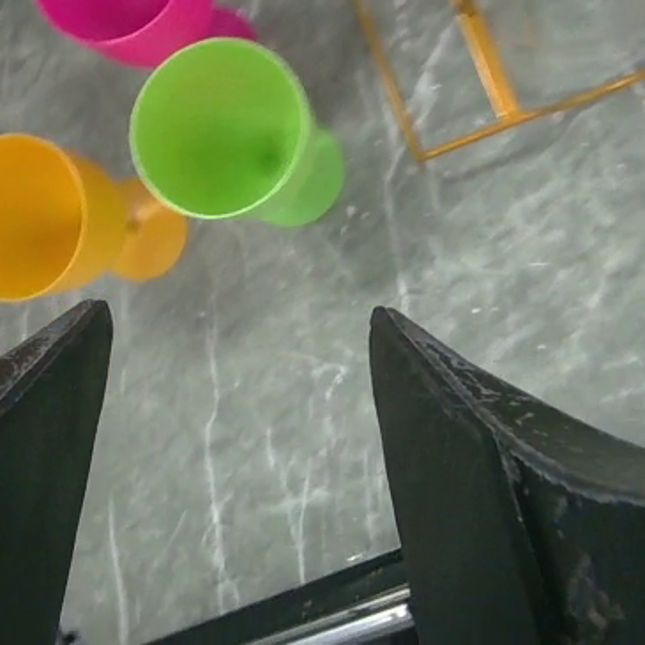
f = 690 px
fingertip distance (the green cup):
26.2 centimeters.
